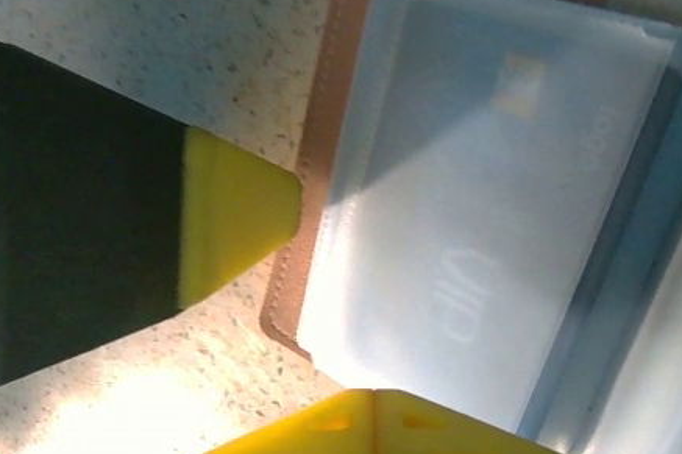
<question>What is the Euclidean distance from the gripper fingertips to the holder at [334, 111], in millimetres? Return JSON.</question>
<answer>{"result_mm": 74}</answer>
